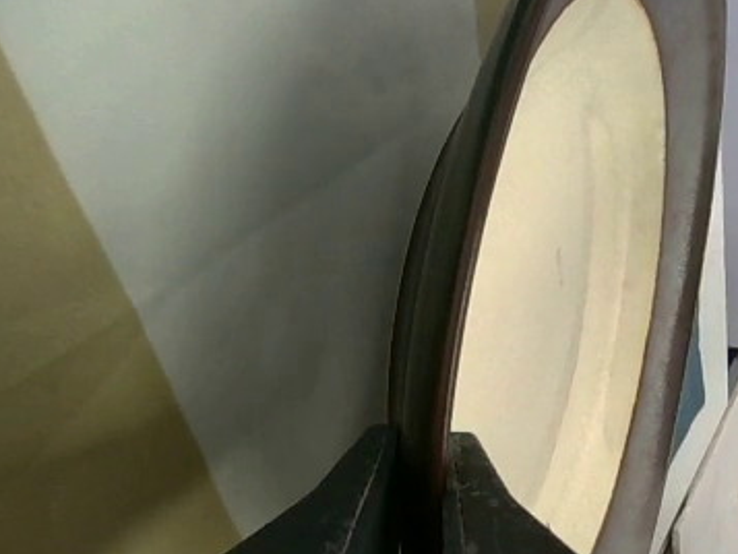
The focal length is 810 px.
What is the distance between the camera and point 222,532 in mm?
164

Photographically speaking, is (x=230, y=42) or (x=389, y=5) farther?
(x=389, y=5)

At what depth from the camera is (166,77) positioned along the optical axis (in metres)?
0.148

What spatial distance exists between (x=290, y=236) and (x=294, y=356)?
2.6cm

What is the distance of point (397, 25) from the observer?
0.201m

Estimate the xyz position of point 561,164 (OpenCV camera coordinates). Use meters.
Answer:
(0.051, -0.030, 0.215)

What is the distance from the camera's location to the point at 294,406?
18.1 centimetres

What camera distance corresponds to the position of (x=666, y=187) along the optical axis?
26.0cm

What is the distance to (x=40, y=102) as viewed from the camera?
0.428 ft

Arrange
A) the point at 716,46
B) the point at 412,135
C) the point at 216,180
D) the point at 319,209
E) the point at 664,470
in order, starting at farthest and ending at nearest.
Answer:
the point at 664,470 → the point at 716,46 → the point at 412,135 → the point at 319,209 → the point at 216,180

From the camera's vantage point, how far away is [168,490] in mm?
152

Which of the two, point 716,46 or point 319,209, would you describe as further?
point 716,46

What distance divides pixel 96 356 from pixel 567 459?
0.522 feet

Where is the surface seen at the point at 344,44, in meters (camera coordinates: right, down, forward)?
(-0.005, -0.051, 0.186)

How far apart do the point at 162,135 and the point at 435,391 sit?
67 mm

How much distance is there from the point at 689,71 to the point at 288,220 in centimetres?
14.0

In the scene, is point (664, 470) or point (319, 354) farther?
point (664, 470)

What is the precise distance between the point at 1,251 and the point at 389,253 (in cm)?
9.8

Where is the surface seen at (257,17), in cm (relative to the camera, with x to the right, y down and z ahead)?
(-2.1, -5.0, 16.5)

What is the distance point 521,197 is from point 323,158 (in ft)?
0.171

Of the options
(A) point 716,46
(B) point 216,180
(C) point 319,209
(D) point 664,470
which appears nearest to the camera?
(B) point 216,180

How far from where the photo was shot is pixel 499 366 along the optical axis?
0.682ft

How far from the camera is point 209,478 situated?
16.1cm
